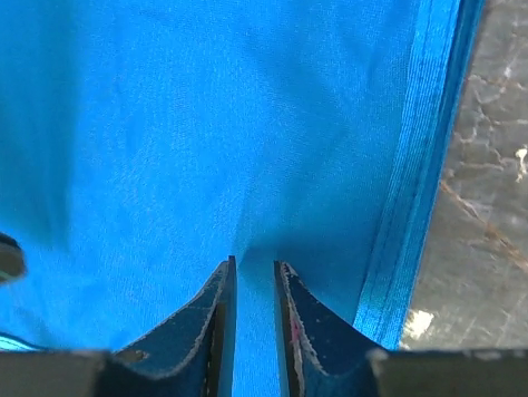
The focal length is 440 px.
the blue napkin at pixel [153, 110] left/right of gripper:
Left.
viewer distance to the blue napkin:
6.1 inches.
